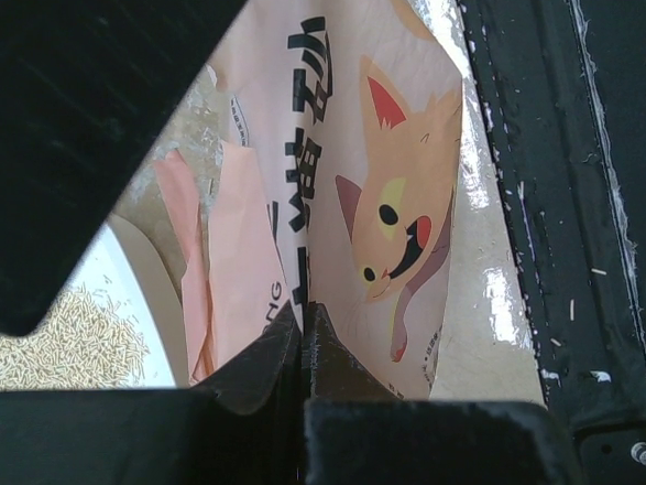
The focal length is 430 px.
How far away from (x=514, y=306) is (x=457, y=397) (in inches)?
2.78

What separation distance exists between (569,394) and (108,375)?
320 millimetres

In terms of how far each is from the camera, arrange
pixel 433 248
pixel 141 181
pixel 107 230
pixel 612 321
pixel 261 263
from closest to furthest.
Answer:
pixel 261 263, pixel 433 248, pixel 107 230, pixel 612 321, pixel 141 181

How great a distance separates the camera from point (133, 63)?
0.167ft

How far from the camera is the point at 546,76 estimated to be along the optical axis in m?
0.255

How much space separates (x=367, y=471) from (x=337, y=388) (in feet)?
0.163

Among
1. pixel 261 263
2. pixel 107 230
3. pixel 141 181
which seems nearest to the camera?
pixel 261 263

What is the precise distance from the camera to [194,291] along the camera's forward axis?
0.629 ft

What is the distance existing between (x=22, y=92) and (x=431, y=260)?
0.179 m

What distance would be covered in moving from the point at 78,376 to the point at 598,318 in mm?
362

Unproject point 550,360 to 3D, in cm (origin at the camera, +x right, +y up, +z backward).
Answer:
(14.5, -7.5, -26.8)

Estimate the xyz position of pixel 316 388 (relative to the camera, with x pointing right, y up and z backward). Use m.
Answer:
(-0.001, -0.027, -0.079)

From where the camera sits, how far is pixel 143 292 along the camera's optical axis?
0.230 meters

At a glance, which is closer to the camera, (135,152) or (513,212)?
(135,152)

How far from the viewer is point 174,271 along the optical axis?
12.14 inches

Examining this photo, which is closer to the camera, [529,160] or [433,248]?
[433,248]

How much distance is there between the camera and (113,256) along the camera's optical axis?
22.8 centimetres

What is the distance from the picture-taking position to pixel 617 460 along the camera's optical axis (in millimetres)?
262

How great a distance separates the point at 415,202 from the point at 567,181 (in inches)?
5.36

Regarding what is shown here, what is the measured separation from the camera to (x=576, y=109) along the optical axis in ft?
0.829

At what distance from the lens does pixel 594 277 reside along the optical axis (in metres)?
0.259

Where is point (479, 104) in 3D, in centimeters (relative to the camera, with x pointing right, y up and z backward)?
(9.9, 8.7, -26.7)
